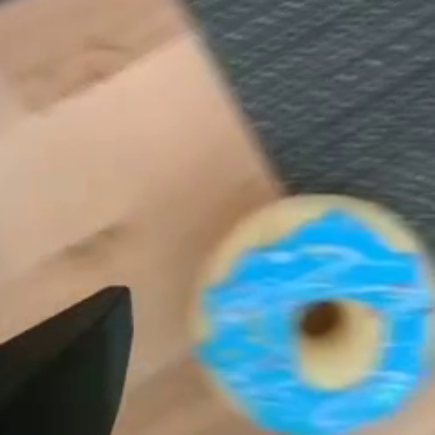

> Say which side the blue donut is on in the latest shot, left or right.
right
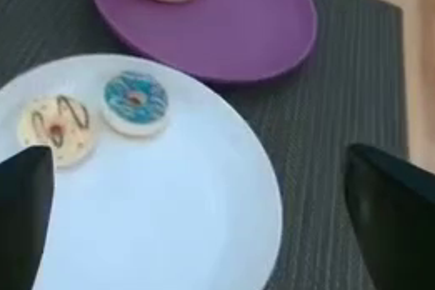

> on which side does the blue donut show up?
left
